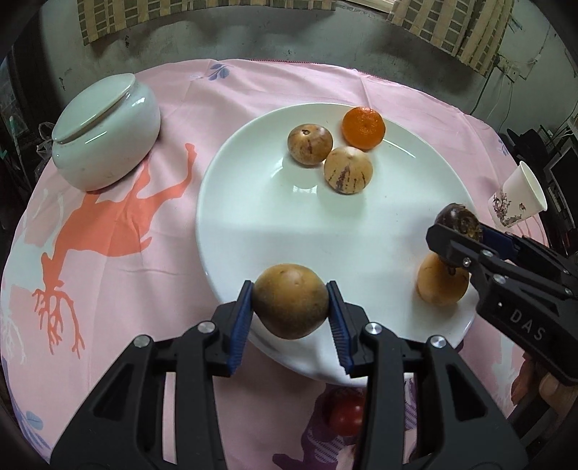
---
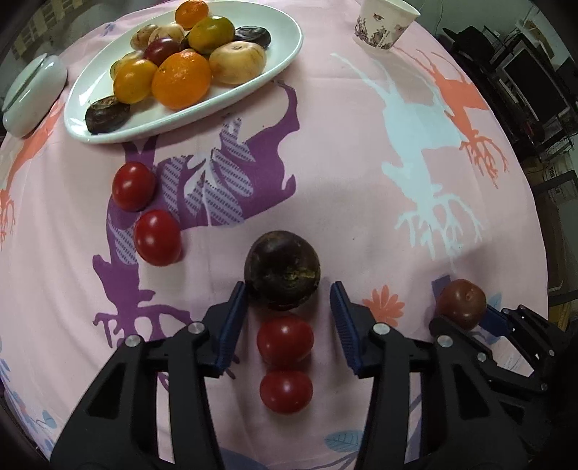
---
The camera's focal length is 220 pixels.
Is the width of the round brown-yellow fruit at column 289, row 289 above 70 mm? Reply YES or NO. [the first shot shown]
NO
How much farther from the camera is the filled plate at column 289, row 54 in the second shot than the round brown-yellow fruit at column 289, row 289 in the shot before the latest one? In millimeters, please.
41
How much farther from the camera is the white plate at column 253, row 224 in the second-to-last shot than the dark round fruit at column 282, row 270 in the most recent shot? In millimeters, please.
54
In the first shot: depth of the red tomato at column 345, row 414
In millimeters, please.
97
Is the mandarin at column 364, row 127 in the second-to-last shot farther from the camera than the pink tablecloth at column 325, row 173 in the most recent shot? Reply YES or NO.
YES
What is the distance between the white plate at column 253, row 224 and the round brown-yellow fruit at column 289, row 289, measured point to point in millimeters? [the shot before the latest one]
77
